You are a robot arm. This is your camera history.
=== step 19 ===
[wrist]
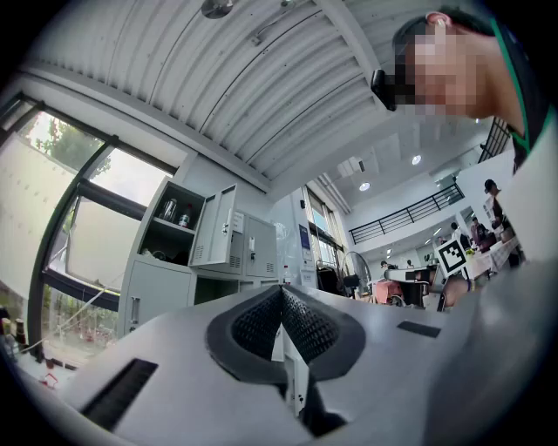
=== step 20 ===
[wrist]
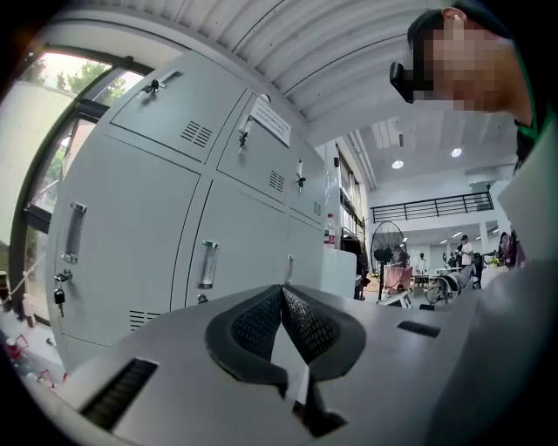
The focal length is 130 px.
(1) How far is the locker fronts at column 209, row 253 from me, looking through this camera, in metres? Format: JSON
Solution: {"estimate_m": 0.28}
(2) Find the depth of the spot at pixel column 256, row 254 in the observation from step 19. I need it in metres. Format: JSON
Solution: {"estimate_m": 0.90}
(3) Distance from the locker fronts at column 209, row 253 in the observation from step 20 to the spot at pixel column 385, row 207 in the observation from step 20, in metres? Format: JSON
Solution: {"estimate_m": 7.08}
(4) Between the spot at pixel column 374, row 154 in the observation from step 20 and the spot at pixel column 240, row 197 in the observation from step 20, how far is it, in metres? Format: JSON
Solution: {"estimate_m": 6.00}
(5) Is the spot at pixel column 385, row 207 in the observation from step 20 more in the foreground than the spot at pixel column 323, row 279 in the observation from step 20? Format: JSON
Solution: {"estimate": false}
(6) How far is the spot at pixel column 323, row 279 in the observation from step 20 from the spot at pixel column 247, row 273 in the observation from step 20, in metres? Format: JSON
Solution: {"estimate_m": 0.47}
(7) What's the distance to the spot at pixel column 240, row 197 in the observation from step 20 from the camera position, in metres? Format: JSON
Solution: {"estimate_m": 0.35}
